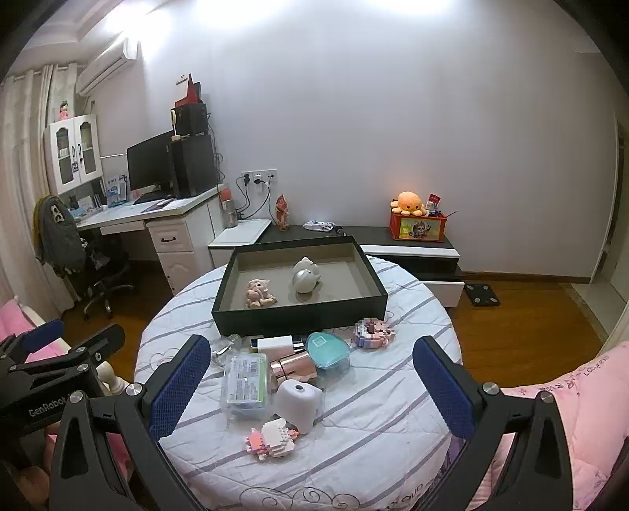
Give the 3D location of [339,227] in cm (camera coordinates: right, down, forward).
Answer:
(18.5, -26.7, 150.8)

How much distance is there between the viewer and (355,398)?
0.273 metres

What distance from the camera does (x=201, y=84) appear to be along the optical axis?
1.179 metres

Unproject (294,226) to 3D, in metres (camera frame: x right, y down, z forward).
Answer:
(-0.105, -0.285, 1.599)

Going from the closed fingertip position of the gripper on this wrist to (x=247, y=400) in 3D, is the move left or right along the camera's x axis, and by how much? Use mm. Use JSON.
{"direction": "left", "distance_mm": 74}

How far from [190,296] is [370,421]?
1.374ft

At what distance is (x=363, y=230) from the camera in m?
1.503

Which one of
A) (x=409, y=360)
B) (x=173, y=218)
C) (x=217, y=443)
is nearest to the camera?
(x=217, y=443)

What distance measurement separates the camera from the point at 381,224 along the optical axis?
1560 mm

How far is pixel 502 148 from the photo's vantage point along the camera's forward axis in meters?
1.110

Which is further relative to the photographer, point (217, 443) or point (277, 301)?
point (277, 301)

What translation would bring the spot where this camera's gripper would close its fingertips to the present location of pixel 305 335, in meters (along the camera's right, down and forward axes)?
(-0.009, 0.068, 0.244)

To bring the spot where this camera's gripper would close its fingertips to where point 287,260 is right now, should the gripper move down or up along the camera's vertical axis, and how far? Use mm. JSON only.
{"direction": "up", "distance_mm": 59}

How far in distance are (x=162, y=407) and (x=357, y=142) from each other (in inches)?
60.32

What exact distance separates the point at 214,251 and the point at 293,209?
0.589m

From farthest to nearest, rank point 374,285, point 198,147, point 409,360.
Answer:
point 198,147 → point 374,285 → point 409,360

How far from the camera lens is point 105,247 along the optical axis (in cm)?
140.0

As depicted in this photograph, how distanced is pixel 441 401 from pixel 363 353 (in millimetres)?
273

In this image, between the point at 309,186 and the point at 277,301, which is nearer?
the point at 277,301

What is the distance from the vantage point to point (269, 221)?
162.2 cm

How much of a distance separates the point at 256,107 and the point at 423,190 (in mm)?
1197

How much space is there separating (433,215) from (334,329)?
49.07 inches

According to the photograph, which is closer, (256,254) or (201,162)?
(256,254)

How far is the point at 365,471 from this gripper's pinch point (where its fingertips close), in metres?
0.197

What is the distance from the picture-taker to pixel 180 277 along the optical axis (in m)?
1.345

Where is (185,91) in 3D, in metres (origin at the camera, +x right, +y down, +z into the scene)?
(-0.738, -1.058, 1.006)

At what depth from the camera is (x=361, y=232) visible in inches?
58.18
